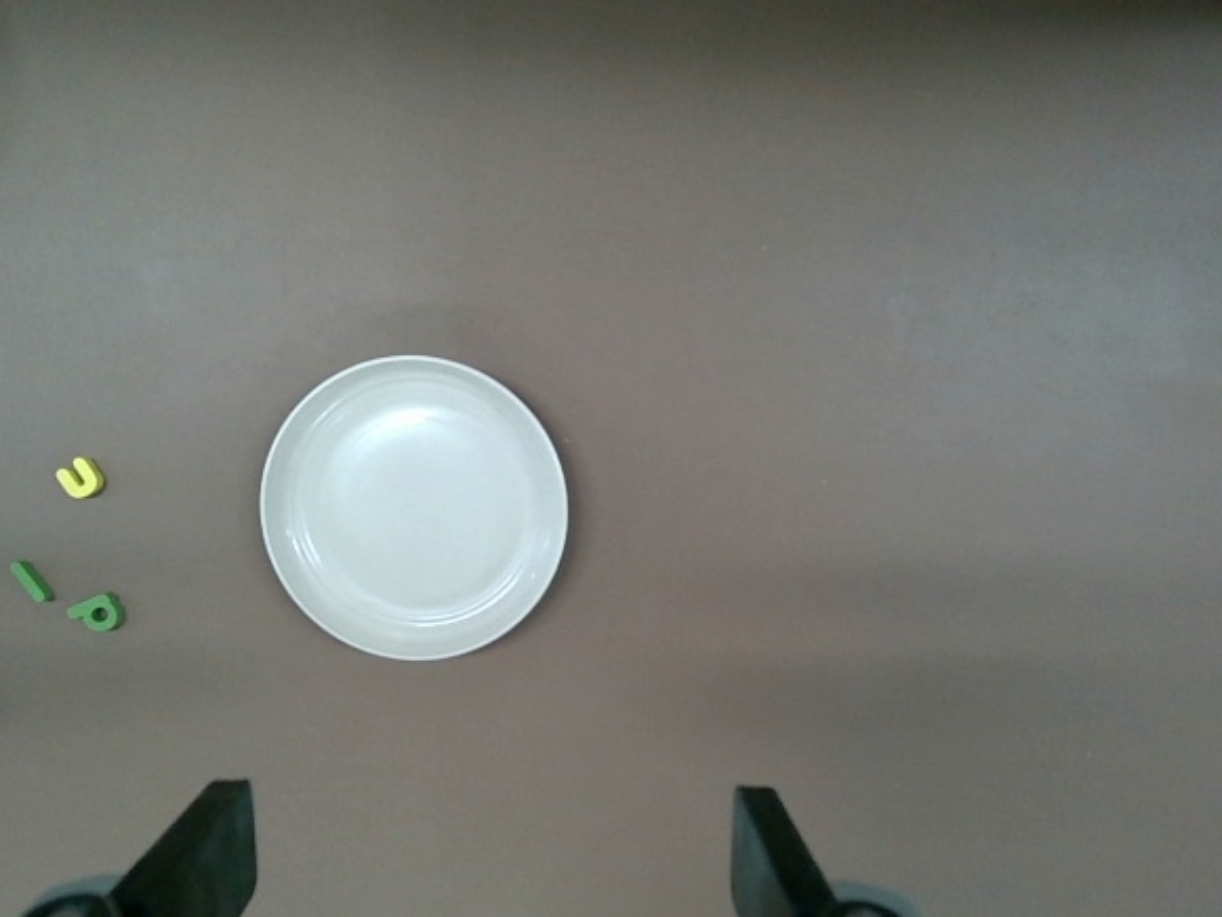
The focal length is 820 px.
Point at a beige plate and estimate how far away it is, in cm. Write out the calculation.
Position in the image: (417, 507)
Edge pixels: (259, 508), (568, 508)
Span in pixels = 568 - 259 = 309 px
True span ≈ 20.1 cm
Distance from the camera = focal length × true span / span in pixels = 820 × 20.1 / 309 = 53.3 cm
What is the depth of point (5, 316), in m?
0.538
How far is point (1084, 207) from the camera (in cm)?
52.0
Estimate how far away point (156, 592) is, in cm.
56.2
